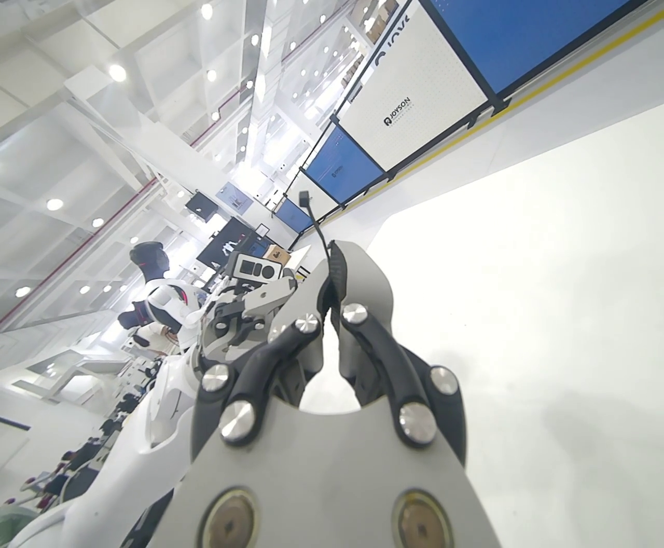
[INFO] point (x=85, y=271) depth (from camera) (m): 5.20
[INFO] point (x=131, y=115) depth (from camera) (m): 3.93
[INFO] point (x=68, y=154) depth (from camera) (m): 3.93
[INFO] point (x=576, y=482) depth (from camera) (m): 0.15
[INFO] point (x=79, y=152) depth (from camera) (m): 4.07
